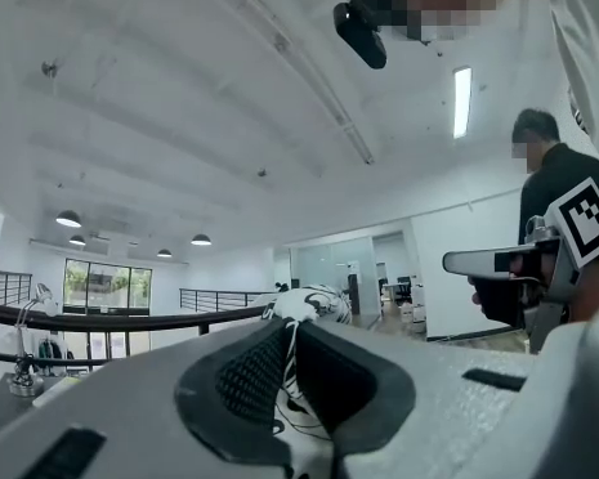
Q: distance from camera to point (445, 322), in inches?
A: 109.6
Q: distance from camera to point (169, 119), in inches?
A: 93.1
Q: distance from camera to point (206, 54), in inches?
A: 60.4
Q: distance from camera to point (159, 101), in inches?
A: 78.6
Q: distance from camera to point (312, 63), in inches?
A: 65.5
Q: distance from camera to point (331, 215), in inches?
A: 164.8
